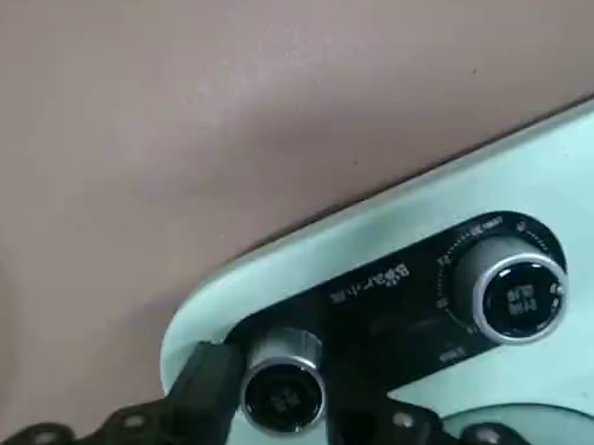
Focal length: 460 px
At what distance from the camera does the control knob at pixel (x=285, y=358) appear? Roughly is fine. Reply in plain English. Answer: 15 cm or so.
Estimate the distance from the camera to pixel (x=579, y=275). Roughly is fine. Reply in plain English. Answer: That's 16 cm.
What depth does the camera see pixel (x=120, y=21) at? Roughly is fine. Reply in plain English. Answer: Around 20 cm.
Is pixel (x=237, y=142) more in the foreground than pixel (x=365, y=202)? (yes/no) Answer: No.
Which is the more faraway one, pixel (x=75, y=345) or pixel (x=551, y=414)? Reply in plain English. Answer: It's pixel (x=75, y=345).
is pixel (x=474, y=186) closer than 40 cm to the camera
(yes/no) Answer: Yes.
The control knob at pixel (x=285, y=358) and pixel (x=365, y=202): distance? Roughly is fine. Reply in plain English. Answer: Close to 6 cm.
